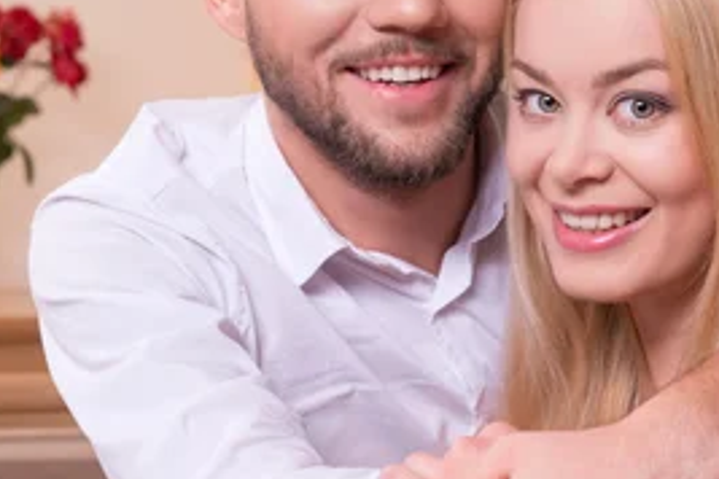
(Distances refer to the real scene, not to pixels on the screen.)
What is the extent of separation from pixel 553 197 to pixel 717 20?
0.17m

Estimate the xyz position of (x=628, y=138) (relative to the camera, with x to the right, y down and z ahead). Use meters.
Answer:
(0.18, -0.07, 1.37)

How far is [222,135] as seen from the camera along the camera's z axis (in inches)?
71.3

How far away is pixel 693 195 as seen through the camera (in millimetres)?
1385

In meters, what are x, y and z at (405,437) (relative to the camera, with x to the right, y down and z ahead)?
(0.04, 0.16, 1.70)

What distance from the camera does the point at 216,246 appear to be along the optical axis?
1655 millimetres

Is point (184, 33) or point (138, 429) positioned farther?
point (184, 33)

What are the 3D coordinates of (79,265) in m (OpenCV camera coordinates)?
(-0.22, 0.02, 1.60)

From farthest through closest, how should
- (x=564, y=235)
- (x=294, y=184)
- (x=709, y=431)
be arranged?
(x=294, y=184)
(x=564, y=235)
(x=709, y=431)

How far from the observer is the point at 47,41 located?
3.92 meters

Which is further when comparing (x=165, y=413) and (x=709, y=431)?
(x=165, y=413)

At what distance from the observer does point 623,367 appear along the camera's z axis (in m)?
1.52

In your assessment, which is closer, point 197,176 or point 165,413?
point 165,413

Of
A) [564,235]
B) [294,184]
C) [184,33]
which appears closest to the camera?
[564,235]

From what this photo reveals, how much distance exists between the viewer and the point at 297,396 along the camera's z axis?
1650mm

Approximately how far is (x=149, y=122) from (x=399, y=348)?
0.98 ft

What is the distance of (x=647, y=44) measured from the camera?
135cm

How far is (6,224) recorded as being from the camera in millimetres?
4035

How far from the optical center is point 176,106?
74.3 inches

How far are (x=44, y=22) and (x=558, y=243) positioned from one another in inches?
96.8

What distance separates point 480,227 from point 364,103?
0.16 meters

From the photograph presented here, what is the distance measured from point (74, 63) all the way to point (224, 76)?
1.93 feet

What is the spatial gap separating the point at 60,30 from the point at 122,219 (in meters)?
2.09
